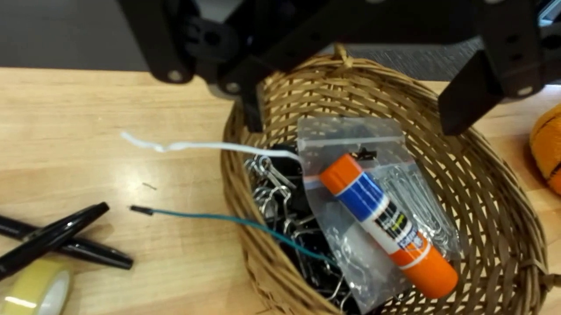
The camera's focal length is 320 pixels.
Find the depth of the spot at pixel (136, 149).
29.3 cm
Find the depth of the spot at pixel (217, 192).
29.5 cm
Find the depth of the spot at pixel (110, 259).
23.6 cm
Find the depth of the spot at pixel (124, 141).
29.4 cm
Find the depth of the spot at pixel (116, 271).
24.9 cm
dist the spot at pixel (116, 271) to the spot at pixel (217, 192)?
10.0 cm
